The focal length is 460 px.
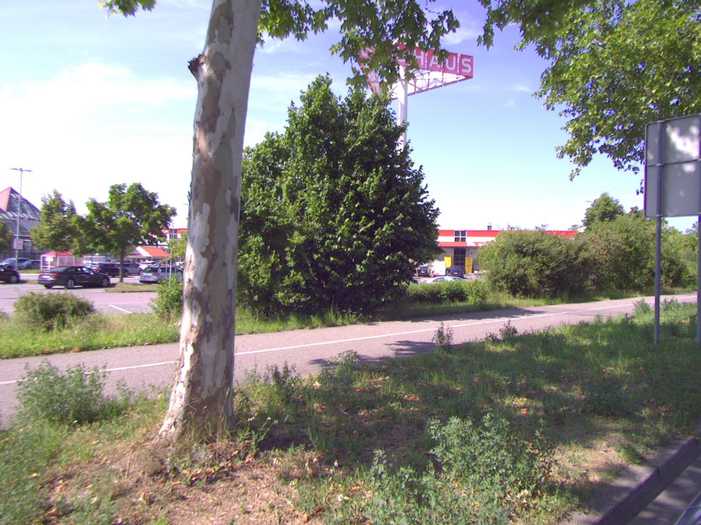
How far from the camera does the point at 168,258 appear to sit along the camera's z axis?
39.7 feet

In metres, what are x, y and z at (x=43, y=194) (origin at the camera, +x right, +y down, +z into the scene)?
(-22.29, -4.76, 33.34)

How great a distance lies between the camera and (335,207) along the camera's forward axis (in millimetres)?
12980

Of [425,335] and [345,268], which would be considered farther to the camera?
[345,268]

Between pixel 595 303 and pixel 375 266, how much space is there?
11827mm

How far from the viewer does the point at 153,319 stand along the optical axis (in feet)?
34.4

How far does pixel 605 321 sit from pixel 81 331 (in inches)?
474

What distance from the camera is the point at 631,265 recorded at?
96.4 feet

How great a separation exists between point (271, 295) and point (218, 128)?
339 inches

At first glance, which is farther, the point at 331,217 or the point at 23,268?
the point at 23,268

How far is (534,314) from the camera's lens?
14472 mm

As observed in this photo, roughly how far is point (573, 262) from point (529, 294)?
4.60 m

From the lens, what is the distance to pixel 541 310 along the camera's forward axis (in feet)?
52.7

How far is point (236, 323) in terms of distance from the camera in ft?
34.2

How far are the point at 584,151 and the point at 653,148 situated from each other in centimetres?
722

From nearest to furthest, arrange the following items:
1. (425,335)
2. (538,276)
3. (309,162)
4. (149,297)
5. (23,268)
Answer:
(425,335), (149,297), (309,162), (538,276), (23,268)

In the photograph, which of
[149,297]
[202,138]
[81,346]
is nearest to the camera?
[202,138]

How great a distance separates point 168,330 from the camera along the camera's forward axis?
9.01 metres

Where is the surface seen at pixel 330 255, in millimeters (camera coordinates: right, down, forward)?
(-546, -182, 12617)

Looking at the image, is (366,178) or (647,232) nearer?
(366,178)

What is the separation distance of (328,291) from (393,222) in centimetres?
273

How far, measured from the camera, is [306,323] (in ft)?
36.3

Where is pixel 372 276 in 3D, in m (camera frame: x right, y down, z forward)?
(0.62, 0.40, 13.68)
